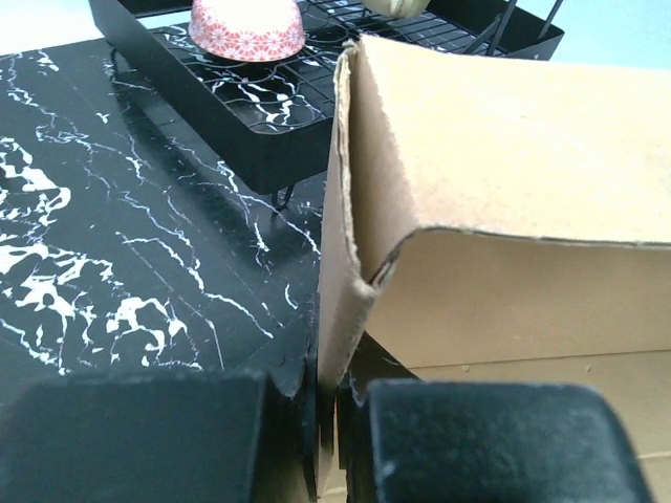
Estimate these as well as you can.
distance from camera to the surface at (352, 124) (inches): 3.3
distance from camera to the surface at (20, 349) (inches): 8.4
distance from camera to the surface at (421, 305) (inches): 6.9
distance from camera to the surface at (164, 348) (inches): 8.9
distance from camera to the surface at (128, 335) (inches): 8.9
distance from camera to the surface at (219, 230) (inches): 11.2
